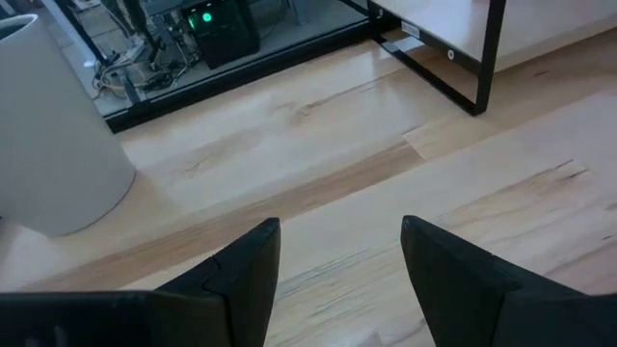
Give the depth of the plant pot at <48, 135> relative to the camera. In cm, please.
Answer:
21.8 centimetres
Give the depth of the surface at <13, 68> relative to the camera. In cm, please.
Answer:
19.2 centimetres
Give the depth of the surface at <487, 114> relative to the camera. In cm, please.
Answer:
25.0 centimetres
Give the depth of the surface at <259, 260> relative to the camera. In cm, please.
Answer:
7.8 centimetres
